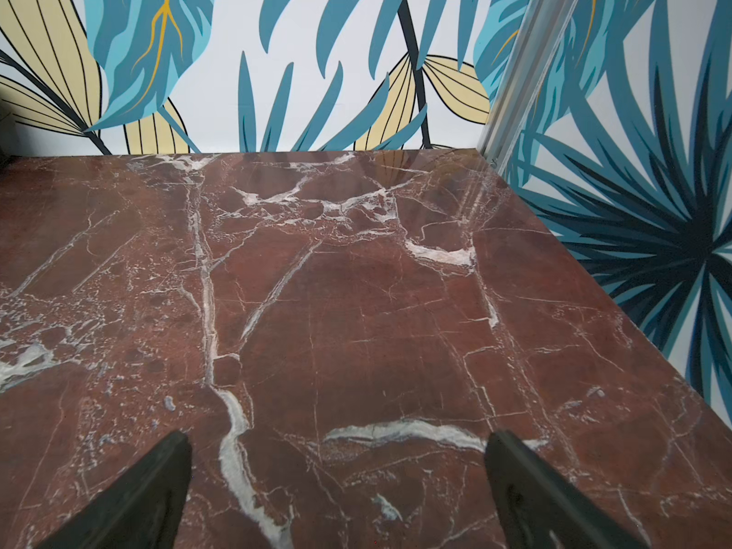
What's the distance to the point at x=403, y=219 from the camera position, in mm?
321 mm
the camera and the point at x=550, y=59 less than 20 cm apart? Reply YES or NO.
NO
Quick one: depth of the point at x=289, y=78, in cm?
36.6 cm
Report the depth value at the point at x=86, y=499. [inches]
5.6 in
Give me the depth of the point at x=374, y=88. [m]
0.397 m
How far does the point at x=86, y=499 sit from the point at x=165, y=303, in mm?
115 mm
